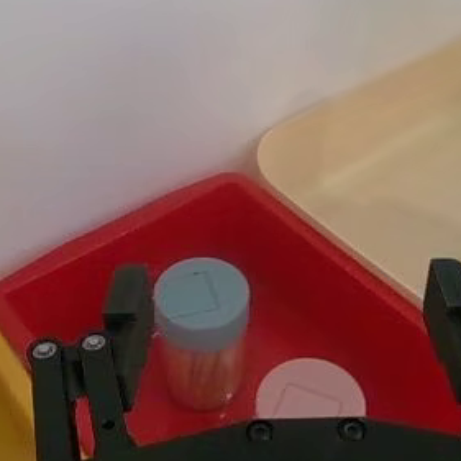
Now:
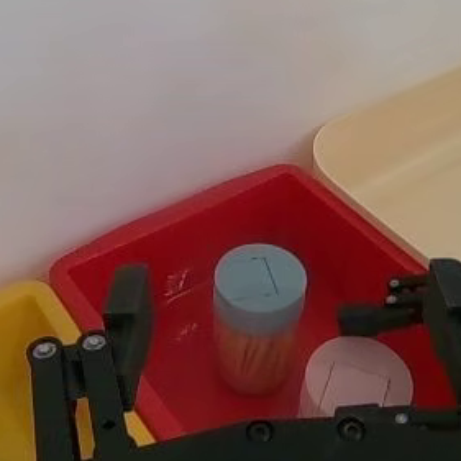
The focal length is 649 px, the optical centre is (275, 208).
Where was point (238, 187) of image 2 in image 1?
[180, 199]
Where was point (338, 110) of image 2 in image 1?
[281, 116]
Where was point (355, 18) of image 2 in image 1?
[291, 23]
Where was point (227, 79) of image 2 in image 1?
[161, 91]
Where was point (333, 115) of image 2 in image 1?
[276, 121]
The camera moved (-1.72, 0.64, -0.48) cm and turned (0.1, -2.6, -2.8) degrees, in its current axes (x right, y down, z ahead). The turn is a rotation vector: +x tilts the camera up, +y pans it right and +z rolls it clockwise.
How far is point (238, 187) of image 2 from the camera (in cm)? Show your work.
Same point in image 1: (180, 199)
Lens distortion: small
Without the rotation = (180, 199) rotated by (-0.1, 2.6, 2.8) degrees = (210, 196)
Shift in x = 210 − 238 = -28 px
Pixels from centre = 210 − 275 = -65 px
Depth = (focal length × move right − pixels from centre × move ahead) / shift = (649 × (-1.72) − (-65) × (-0.48)) / (-28) = (-1116.28 − 31.2) / (-28) = -1147.48 / (-28) = 41.0 cm
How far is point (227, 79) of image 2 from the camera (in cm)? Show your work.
Same point in image 1: (161, 91)
Lens distortion: small
Without the rotation = (161, 91) rotated by (-0.1, 2.6, 2.8) degrees = (197, 88)
Shift in x = 197 − 227 = -30 px
Pixels from centre = 197 − 275 = -78 px
Depth = (focal length × move right − pixels from centre × move ahead) / shift = (649 × (-1.72) − (-78) × (-0.48)) / (-30) = (-1116.28 − 37.44) / (-30) = -1153.72 / (-30) = 38.5 cm
